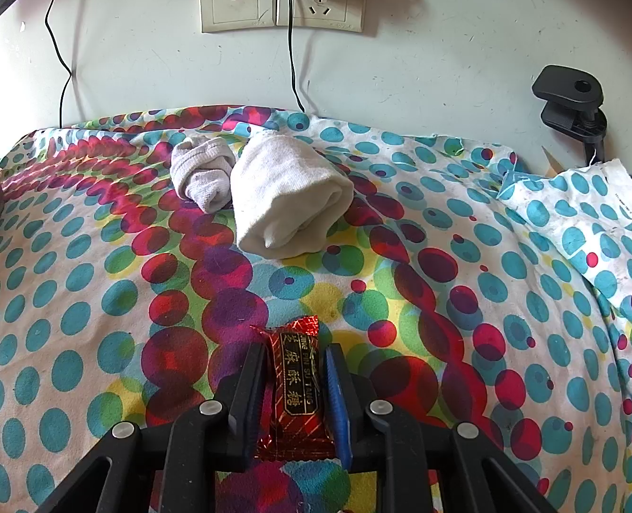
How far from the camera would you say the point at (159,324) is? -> That's 13 centimetres.
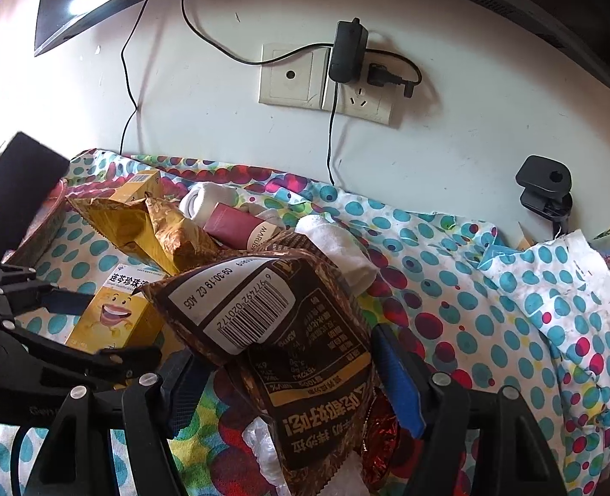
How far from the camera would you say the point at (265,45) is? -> That's 26 centimetres.
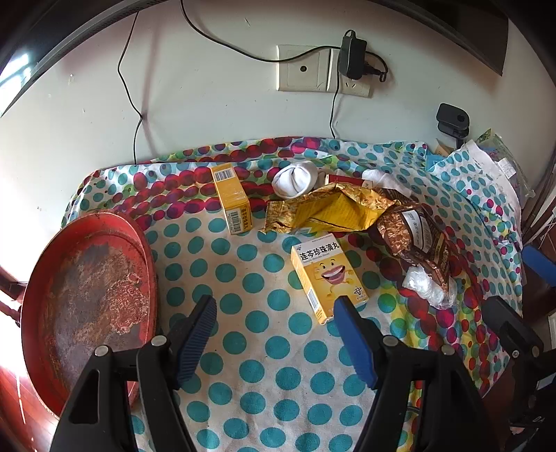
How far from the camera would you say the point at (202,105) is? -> That's 30 centimetres.
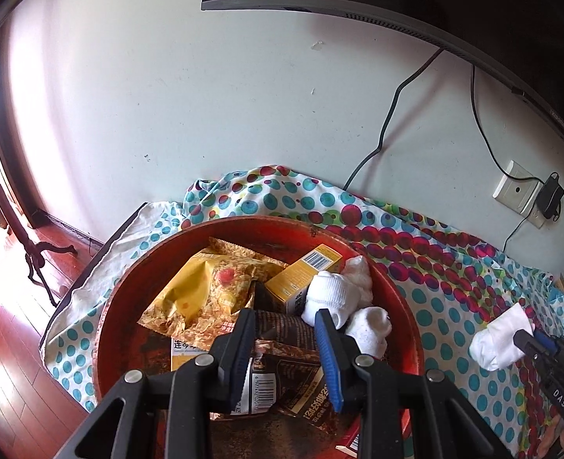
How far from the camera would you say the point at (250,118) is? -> That's 39 centimetres.
